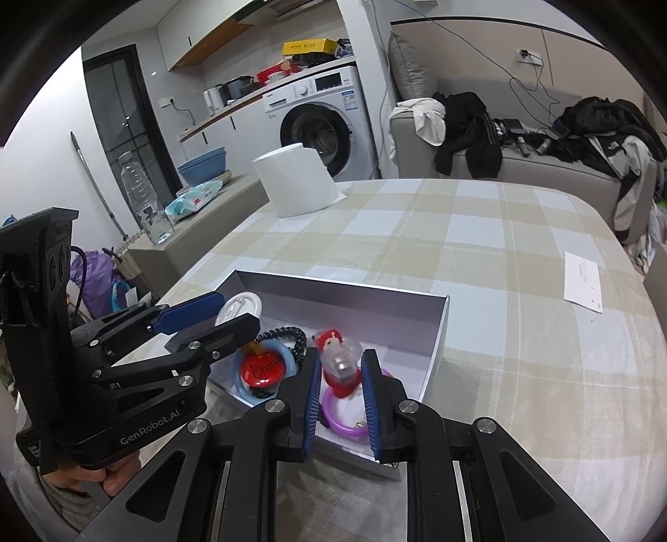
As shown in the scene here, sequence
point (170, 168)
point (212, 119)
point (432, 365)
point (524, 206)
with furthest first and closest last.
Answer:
point (170, 168) → point (212, 119) → point (524, 206) → point (432, 365)

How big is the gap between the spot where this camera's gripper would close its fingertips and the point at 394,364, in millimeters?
68

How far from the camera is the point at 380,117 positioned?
3.546ft

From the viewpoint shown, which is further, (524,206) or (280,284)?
(524,206)

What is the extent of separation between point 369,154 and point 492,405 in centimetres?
134.8

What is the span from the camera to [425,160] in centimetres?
94.5

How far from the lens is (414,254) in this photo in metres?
0.280

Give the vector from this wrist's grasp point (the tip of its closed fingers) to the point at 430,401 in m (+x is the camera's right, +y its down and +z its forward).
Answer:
(0.057, 0.036, 0.020)

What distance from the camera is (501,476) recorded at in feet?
0.140

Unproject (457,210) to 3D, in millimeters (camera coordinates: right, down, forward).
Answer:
(169, -116, 336)

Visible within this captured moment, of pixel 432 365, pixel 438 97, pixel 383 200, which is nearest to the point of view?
pixel 432 365

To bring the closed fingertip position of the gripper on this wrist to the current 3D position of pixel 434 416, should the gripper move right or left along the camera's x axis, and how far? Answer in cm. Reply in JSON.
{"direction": "right", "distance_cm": 2.9}

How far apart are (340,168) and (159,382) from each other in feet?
4.535

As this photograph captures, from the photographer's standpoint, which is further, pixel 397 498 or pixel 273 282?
pixel 273 282

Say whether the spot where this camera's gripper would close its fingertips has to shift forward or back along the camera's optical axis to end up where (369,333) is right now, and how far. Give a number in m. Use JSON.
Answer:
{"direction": "forward", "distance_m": 0.063}

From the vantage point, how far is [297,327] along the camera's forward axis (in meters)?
0.231

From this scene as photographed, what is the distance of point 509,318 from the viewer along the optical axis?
0.184m

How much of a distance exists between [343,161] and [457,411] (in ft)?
4.395

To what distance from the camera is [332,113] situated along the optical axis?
1077 mm

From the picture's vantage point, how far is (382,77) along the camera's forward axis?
0.921 m

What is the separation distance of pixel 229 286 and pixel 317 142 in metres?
1.401

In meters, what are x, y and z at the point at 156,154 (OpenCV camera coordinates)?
(-1.619, -1.183, 1.579)

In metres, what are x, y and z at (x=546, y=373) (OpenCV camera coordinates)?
(0.152, 0.062, 0.138)

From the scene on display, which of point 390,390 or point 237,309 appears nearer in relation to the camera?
point 390,390

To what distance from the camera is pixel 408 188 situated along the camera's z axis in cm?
43.1

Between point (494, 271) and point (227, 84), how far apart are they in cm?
208.4

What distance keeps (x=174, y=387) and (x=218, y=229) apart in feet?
1.572
